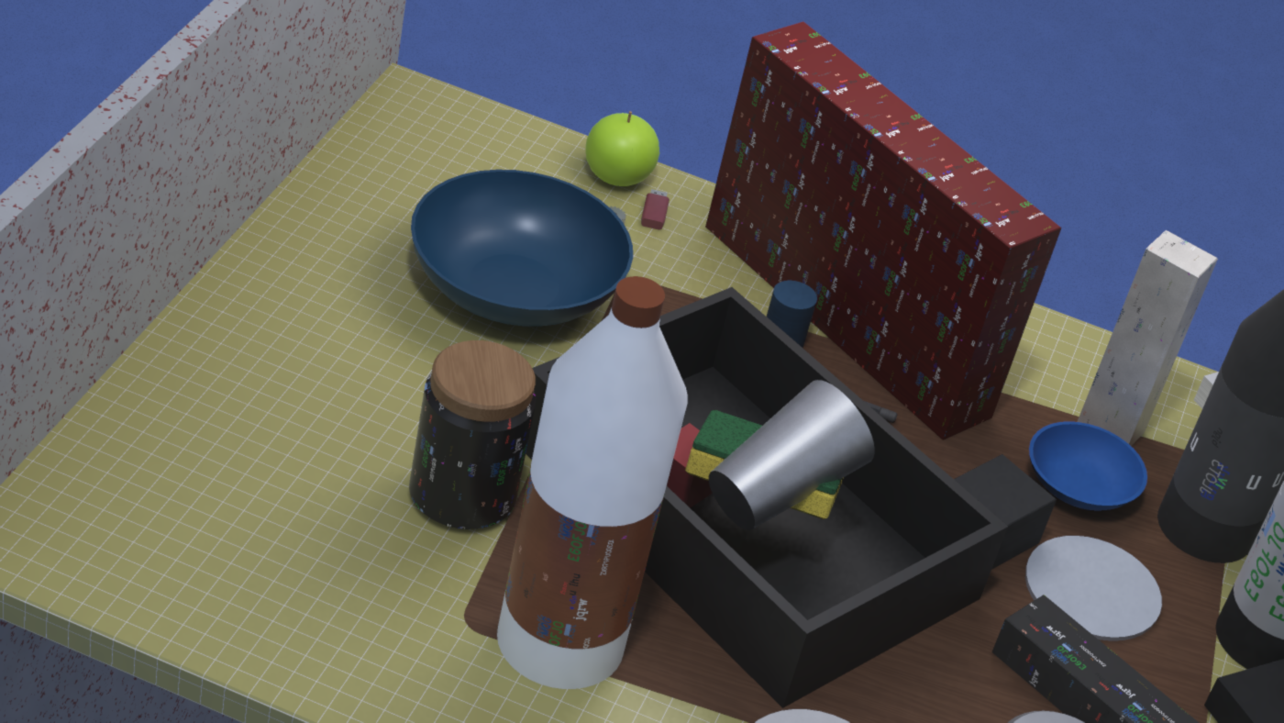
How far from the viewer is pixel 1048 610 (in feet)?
5.61

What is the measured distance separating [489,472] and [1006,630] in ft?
1.25

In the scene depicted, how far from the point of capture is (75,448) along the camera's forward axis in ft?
5.62

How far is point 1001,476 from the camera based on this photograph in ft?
5.88

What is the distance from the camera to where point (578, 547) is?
1536 mm

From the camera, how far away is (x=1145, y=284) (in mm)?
1832

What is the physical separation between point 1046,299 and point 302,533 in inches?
71.72

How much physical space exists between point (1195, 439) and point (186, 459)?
74.3 centimetres

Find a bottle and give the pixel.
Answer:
(593, 495)

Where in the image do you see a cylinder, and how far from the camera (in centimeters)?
(792,308), 190.2 centimeters

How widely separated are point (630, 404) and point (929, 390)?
0.47 meters

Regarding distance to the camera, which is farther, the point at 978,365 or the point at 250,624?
the point at 978,365

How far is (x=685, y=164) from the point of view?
11.167ft

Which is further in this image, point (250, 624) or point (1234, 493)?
point (1234, 493)

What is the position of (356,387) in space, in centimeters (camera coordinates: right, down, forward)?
(-21.5, 2.0, 181.3)

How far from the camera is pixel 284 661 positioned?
159.6cm

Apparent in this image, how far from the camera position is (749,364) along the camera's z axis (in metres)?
1.86

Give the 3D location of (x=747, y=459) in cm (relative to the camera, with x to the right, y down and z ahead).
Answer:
(7.3, 6.8, 167.5)

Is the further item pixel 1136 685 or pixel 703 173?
pixel 703 173
